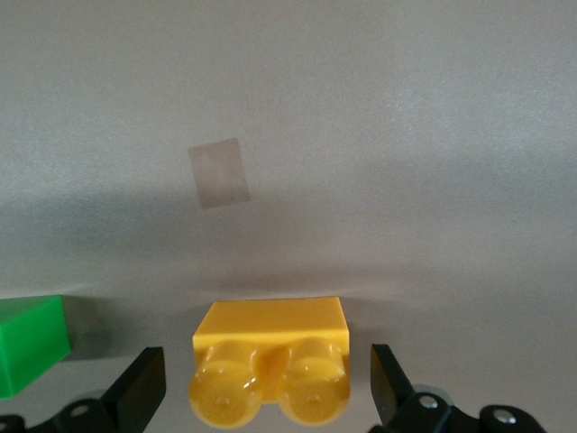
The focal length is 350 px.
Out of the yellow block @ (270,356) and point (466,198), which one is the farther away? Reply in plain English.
Point (466,198) lies farther out.
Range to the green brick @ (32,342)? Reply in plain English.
Maybe 0.151 m.
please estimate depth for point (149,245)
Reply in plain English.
The camera is 0.169 m from point (149,245).
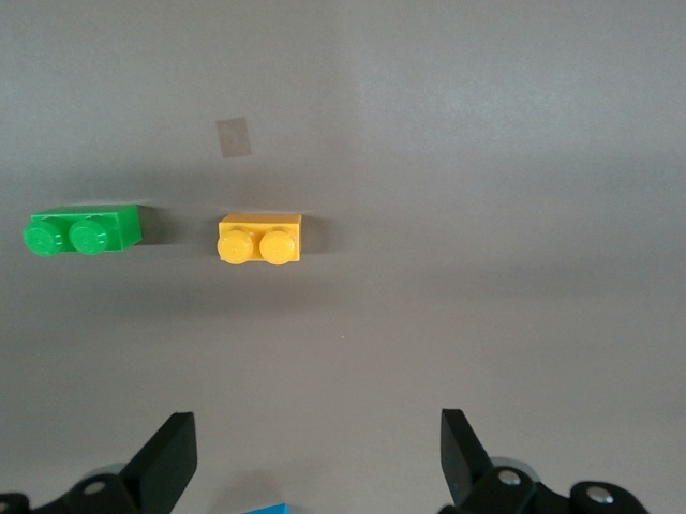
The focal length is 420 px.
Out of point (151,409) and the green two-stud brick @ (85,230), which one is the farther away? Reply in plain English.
Point (151,409) lies farther out.
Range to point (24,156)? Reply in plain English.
Maybe 0.330 m.
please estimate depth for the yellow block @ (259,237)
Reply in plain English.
The camera is 0.324 m from the yellow block @ (259,237).
